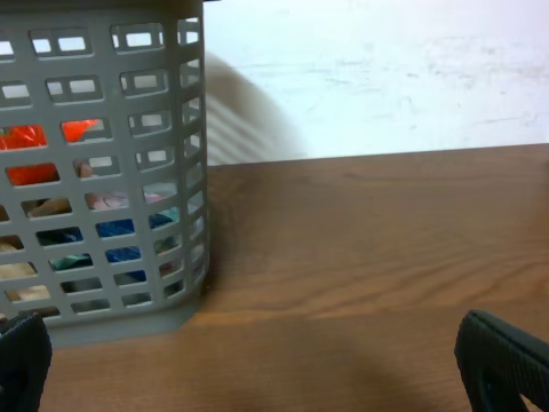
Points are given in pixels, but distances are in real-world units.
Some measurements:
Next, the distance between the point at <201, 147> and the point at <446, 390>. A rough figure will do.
~0.24 m

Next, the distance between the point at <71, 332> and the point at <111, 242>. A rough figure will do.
~0.11 m

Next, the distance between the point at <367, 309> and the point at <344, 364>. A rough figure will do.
~0.06 m

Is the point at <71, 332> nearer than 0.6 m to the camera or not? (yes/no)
Yes

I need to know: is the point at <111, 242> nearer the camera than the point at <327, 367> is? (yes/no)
Yes

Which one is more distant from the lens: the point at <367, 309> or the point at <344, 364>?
I think the point at <367, 309>.

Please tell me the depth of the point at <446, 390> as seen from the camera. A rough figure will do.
It's roughly 0.26 m from the lens.

